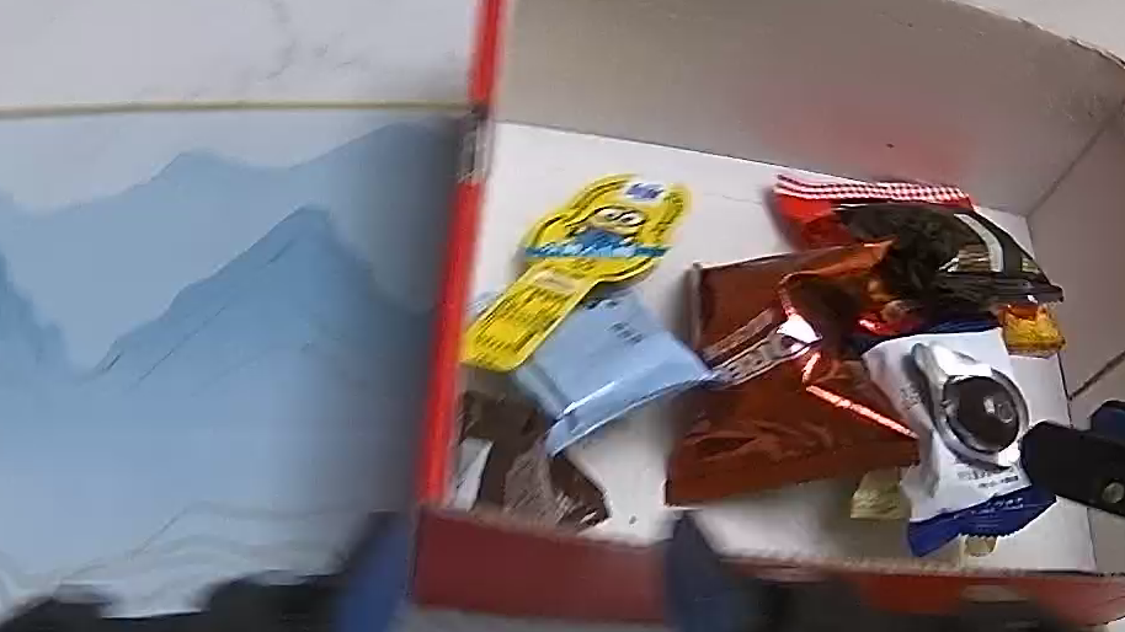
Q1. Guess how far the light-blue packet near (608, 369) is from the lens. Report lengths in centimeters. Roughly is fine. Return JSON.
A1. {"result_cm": 28}

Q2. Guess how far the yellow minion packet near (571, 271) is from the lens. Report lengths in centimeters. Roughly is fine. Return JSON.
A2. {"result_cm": 32}

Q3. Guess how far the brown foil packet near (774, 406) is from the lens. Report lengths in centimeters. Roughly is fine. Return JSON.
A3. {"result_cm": 28}

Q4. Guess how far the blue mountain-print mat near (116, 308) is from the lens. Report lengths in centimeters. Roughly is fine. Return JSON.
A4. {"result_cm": 31}

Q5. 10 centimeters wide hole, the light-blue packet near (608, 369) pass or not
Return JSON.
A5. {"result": true}

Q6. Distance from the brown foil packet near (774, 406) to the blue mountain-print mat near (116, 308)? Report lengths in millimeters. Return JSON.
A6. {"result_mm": 231}

